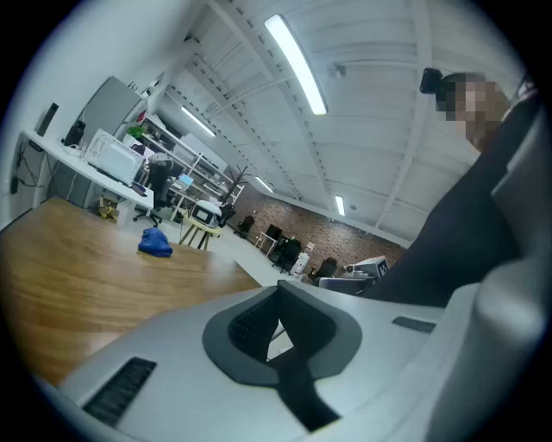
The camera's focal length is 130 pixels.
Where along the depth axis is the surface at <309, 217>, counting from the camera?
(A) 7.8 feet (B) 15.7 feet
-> (B)
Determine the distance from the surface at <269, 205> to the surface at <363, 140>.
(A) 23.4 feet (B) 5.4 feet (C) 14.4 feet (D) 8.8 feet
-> (C)
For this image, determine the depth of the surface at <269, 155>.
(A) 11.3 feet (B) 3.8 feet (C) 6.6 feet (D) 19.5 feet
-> (A)
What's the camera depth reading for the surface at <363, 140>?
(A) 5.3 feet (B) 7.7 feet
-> (A)
